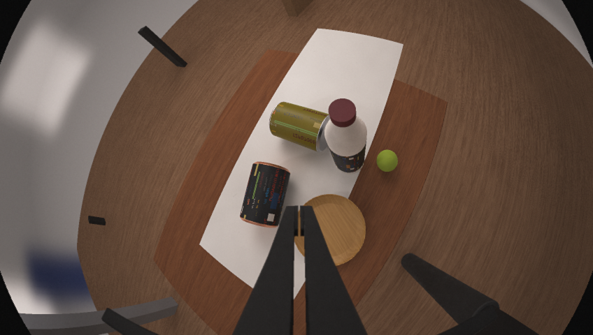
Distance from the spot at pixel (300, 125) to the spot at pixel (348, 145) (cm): 12.7
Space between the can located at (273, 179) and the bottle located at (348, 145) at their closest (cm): 8.3
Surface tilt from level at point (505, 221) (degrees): 0
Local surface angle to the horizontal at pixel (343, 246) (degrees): 0
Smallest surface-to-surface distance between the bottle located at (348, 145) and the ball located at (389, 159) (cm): 2.3
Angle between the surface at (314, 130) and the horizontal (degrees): 21
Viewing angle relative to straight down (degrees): 23
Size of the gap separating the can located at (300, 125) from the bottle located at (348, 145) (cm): 2.2
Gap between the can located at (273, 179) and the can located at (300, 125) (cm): 5.2
